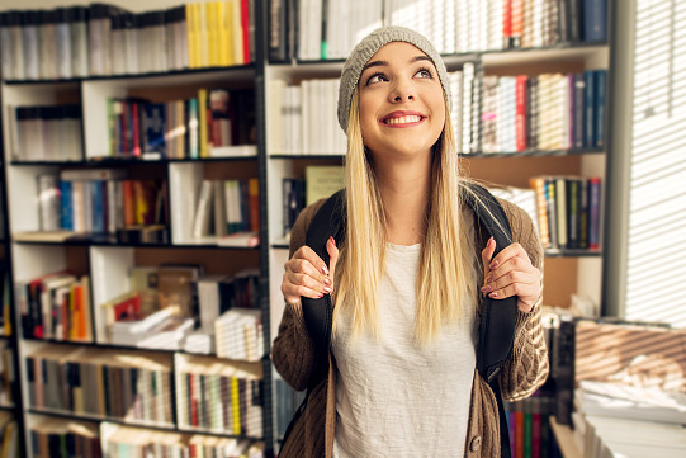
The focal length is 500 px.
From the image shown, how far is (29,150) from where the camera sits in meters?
2.18

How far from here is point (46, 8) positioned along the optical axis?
251cm

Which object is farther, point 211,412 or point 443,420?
point 211,412

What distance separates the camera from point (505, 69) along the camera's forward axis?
220 centimetres

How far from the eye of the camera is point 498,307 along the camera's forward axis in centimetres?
103

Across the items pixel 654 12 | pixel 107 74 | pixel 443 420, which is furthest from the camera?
pixel 107 74

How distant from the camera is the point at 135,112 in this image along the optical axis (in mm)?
2178

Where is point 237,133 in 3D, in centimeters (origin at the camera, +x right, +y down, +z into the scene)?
(-49, -44, 223)

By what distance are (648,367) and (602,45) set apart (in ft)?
3.58

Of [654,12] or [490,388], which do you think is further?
[654,12]

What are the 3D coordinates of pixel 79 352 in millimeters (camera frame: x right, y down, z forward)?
(-1329, 621, 2355)

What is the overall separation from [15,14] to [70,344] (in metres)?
1.60

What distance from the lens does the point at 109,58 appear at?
211 cm

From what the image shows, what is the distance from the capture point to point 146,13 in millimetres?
2063

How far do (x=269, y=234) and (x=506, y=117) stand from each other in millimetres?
1012

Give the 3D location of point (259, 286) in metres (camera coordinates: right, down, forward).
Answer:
(-0.39, 0.26, 2.26)

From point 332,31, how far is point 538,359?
1.43m

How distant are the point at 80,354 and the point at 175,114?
128 cm

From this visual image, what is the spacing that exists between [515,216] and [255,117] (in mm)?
1397

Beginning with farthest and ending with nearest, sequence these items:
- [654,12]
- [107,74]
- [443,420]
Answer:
[107,74], [654,12], [443,420]

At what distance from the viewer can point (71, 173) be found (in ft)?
7.32

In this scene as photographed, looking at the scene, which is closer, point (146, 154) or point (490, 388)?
point (490, 388)

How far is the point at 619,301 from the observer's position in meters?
1.95
